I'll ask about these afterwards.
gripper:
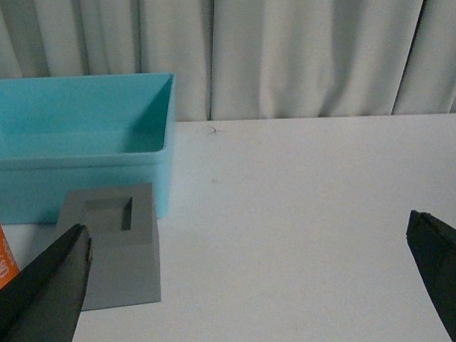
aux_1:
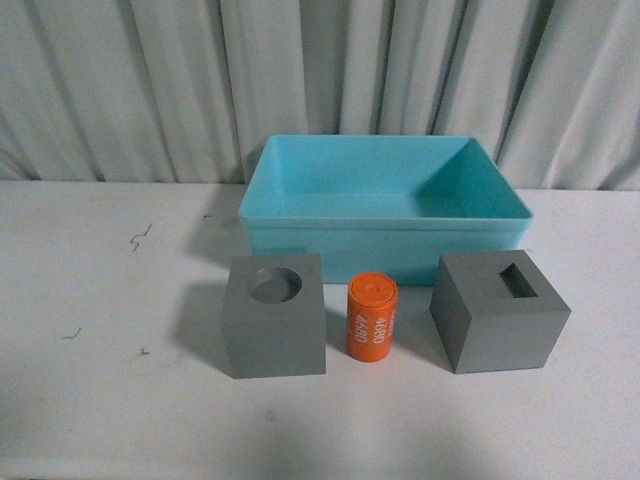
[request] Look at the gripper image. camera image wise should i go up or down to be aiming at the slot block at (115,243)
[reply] Down.
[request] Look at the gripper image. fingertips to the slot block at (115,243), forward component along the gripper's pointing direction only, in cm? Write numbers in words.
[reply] Eighteen centimetres.
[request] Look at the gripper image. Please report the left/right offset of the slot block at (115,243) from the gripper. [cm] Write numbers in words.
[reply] Left by eight centimetres.
